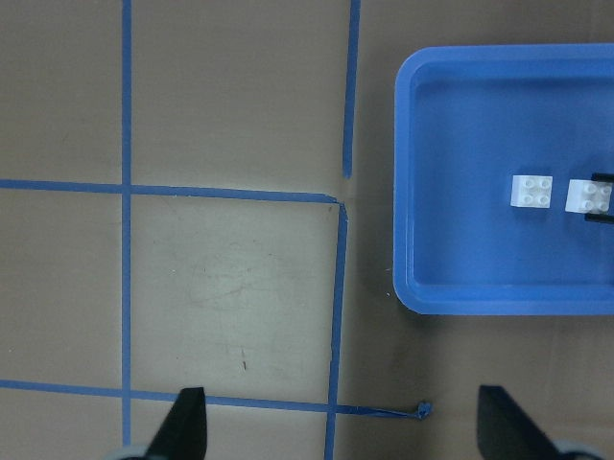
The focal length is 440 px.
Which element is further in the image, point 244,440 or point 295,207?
point 244,440

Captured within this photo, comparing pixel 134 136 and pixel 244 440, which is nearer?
pixel 134 136

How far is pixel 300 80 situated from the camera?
469 millimetres

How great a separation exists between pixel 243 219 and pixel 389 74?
22.0 cm

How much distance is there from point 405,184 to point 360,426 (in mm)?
284

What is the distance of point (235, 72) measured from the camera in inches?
18.58

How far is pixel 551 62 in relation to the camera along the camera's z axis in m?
0.43

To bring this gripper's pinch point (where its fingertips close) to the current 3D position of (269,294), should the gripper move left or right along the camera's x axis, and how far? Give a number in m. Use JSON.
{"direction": "left", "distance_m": 0.059}

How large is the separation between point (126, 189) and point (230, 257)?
0.455 feet

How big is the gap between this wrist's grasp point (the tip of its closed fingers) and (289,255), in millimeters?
334

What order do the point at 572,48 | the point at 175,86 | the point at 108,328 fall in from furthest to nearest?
the point at 108,328 > the point at 175,86 > the point at 572,48

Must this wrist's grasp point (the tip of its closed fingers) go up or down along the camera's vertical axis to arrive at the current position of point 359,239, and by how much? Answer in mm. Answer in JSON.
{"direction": "up", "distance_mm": 48}

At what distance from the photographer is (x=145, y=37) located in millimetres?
473

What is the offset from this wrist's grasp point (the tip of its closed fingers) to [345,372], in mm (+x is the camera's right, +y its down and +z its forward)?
(27, 104, 344)

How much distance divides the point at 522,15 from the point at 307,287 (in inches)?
14.17

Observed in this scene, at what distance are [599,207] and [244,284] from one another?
37.4cm

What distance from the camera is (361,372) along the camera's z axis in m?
0.50

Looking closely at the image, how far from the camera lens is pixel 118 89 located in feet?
1.58

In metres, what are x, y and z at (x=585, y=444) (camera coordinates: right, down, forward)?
(0.310, 0.243, 0.498)

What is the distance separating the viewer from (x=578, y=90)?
1.484ft

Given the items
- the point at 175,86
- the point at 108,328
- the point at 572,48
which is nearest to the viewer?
the point at 572,48

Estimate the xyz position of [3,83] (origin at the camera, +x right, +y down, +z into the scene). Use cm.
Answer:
(-34.0, -16.1, 48.7)

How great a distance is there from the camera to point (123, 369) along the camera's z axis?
519 millimetres

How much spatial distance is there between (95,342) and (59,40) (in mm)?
340

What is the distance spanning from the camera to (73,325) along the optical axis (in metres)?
0.52

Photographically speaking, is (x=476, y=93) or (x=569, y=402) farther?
(x=569, y=402)

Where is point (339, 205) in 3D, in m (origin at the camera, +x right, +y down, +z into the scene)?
(0.030, -0.026, 0.482)
